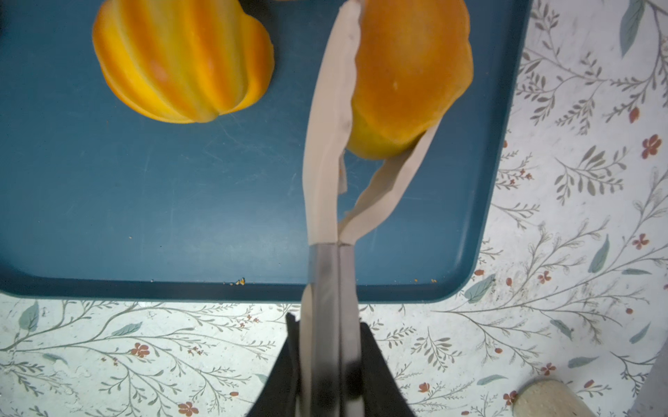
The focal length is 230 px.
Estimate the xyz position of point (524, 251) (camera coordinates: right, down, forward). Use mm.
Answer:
(168, 40, 203)

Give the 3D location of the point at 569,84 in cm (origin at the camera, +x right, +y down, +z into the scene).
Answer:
(17.5, -8.2, 17.2)

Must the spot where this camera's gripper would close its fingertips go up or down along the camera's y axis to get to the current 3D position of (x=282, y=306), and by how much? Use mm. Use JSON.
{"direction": "down", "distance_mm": 34}

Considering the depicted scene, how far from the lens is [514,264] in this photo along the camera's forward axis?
0.675ft

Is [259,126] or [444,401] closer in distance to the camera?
[259,126]

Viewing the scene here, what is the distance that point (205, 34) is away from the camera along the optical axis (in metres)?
0.111

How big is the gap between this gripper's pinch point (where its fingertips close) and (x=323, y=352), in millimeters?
32

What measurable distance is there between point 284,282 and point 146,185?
0.122 meters

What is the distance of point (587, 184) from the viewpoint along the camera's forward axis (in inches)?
7.51

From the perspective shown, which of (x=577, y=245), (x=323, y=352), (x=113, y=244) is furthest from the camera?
(x=577, y=245)

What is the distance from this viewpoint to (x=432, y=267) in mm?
198

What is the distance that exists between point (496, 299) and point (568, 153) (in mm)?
129

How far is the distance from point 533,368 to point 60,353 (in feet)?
1.458

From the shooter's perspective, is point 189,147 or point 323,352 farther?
point 189,147

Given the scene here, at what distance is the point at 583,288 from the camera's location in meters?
0.215

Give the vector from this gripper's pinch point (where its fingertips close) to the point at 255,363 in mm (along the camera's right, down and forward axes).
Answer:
(-70, 90, 123)

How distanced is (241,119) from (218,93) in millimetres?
34

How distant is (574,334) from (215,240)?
34.4 centimetres

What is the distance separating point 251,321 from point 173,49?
0.192m

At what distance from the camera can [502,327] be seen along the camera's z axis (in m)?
0.221

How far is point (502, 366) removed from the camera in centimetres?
23.3

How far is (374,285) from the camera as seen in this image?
0.652 ft

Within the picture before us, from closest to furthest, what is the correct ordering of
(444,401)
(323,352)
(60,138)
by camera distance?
(323,352) → (60,138) → (444,401)

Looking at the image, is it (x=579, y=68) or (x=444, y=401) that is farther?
(x=444, y=401)

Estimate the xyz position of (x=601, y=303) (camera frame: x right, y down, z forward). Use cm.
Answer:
(25.6, 8.9, 22.0)

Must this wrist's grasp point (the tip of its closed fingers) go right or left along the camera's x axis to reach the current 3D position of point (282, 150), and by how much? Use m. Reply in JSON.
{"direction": "left", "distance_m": 0.034}

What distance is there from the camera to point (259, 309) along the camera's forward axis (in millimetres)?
204
